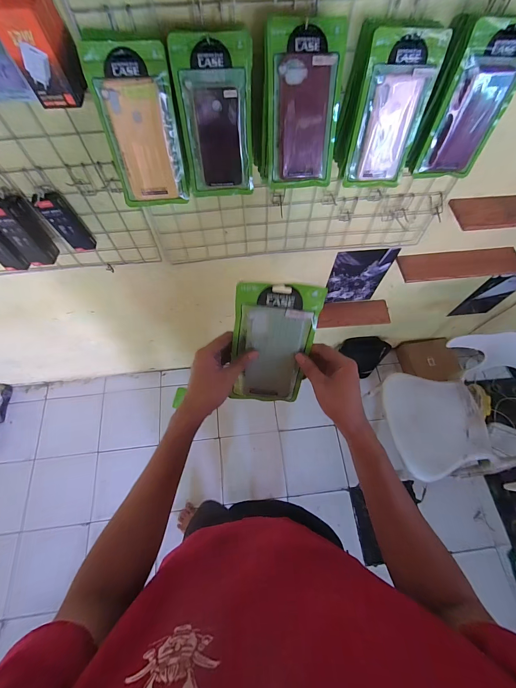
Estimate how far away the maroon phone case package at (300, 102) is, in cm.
47.0
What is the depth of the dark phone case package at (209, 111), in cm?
47.4
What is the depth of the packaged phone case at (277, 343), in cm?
41.9
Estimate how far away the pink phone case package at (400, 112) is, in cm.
49.4
